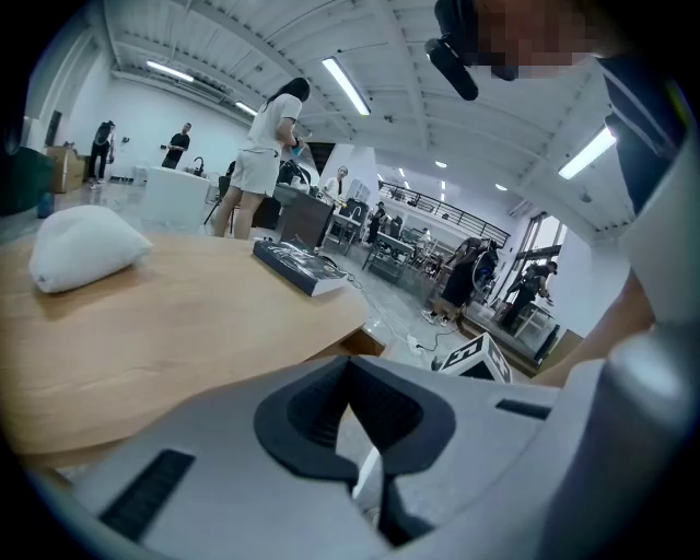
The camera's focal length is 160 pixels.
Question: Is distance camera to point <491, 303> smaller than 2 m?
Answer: No

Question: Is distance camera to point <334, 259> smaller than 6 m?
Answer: Yes

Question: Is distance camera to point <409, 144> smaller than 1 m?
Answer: No

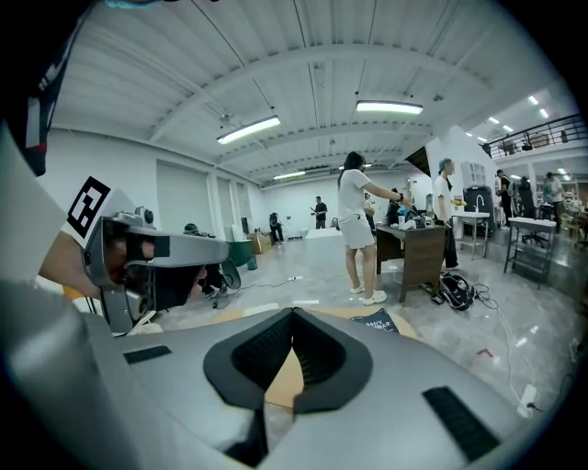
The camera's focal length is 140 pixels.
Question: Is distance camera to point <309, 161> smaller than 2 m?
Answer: No

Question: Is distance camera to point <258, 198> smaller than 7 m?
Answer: Yes

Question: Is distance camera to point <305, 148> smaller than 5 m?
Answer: Yes

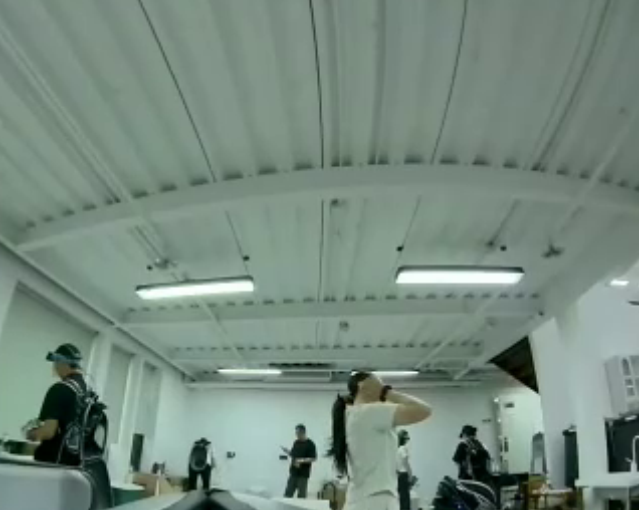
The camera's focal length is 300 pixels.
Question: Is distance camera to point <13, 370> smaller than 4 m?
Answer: Yes

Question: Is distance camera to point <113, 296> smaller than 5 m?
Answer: Yes

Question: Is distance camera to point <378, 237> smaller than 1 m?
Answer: No

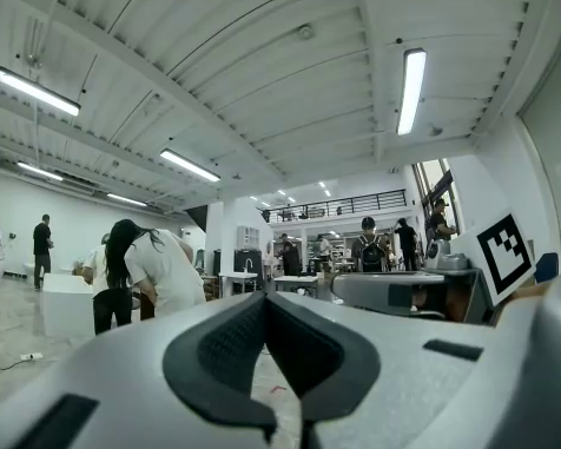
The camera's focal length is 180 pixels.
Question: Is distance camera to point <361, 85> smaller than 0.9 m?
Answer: No

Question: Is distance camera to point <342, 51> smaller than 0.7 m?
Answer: No

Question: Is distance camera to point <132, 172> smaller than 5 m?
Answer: Yes

